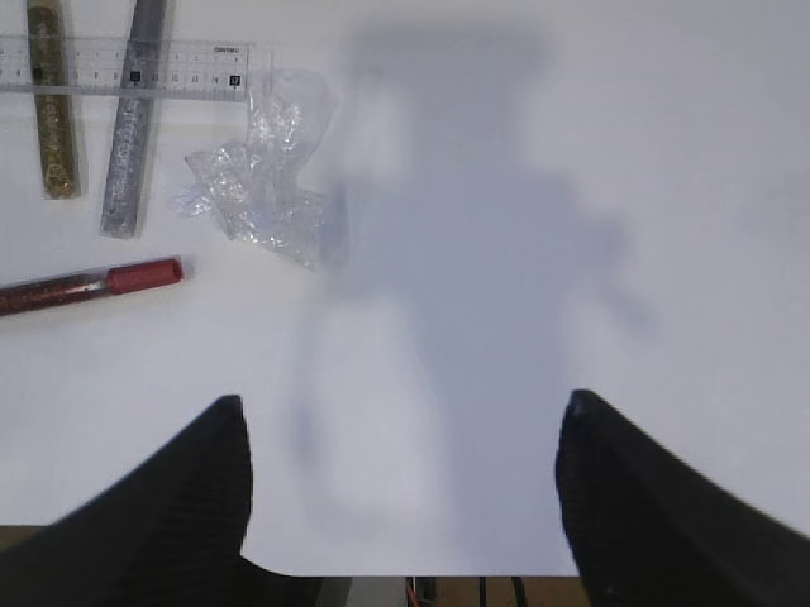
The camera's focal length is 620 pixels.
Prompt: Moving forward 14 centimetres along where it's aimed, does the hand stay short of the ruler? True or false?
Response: true

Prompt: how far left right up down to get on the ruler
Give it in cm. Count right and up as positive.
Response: (-10.0, +3.8)

